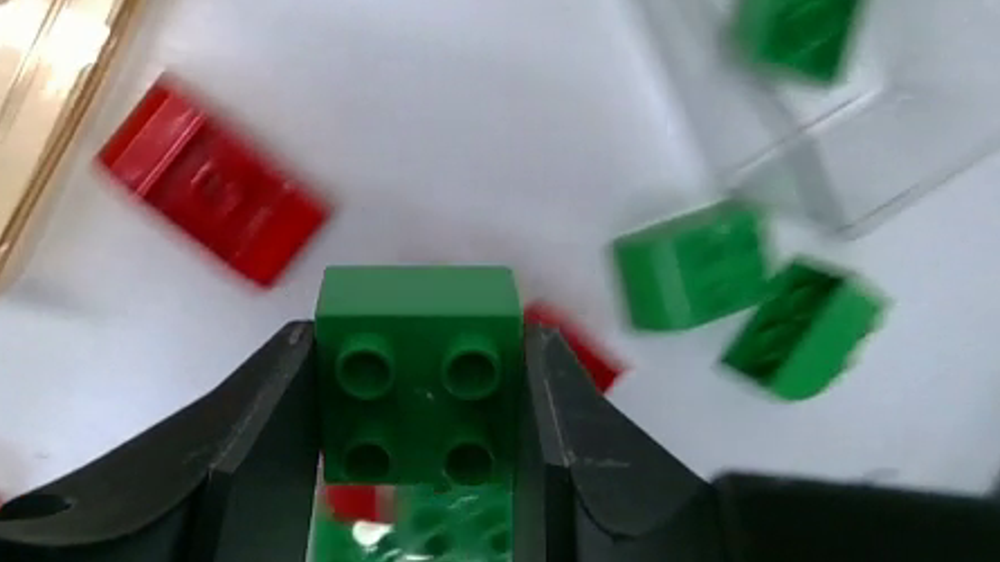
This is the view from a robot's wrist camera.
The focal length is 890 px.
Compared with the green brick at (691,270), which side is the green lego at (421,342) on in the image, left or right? left
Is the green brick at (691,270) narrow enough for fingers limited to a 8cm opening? yes
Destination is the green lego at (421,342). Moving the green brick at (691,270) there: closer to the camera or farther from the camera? closer
